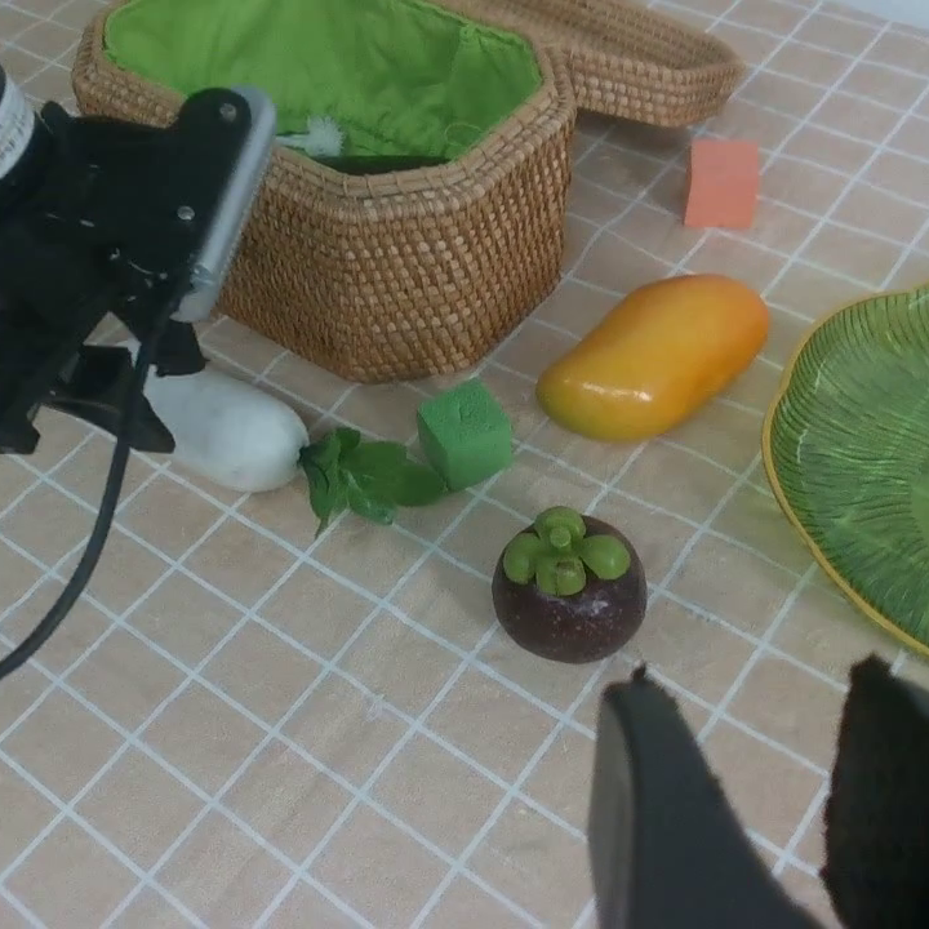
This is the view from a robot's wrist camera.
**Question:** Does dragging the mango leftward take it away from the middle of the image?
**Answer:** no

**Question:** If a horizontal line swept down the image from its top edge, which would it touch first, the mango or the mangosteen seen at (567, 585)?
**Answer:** the mango

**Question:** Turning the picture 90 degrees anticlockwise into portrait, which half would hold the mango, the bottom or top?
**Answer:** top

